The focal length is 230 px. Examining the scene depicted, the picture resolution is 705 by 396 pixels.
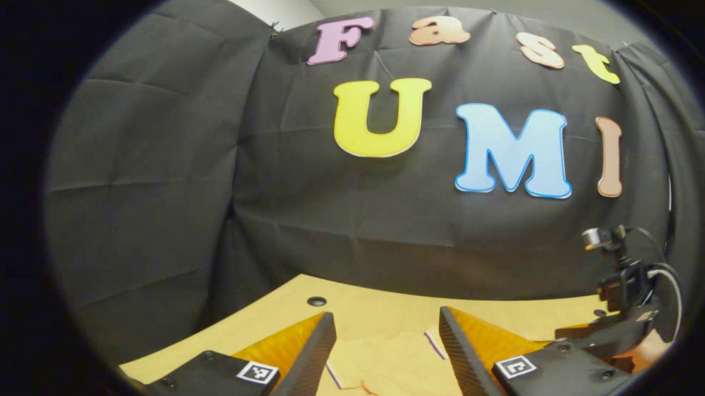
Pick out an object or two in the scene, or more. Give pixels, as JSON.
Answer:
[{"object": "orange cloth", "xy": [390, 389]}]

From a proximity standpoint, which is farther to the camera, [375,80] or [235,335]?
[375,80]

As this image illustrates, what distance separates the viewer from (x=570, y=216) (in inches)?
19.07

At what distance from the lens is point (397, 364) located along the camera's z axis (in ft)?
1.089

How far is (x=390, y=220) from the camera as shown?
2.389ft

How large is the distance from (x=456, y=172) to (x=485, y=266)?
1.166ft

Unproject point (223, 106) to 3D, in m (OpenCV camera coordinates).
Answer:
(-0.639, -0.506, 0.898)

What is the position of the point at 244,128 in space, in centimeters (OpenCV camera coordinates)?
(-52.6, -38.1, 97.1)

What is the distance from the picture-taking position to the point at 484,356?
65 mm

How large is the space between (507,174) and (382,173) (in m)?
0.401

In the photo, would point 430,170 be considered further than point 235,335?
Yes

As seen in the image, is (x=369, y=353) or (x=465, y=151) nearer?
(x=369, y=353)

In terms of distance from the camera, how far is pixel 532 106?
1.745 ft

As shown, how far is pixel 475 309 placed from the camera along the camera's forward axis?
526 mm

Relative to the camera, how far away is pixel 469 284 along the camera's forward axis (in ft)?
2.041

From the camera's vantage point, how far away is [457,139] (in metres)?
0.648

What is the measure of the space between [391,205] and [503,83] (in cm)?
63.7

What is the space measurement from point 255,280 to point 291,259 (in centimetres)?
28.5
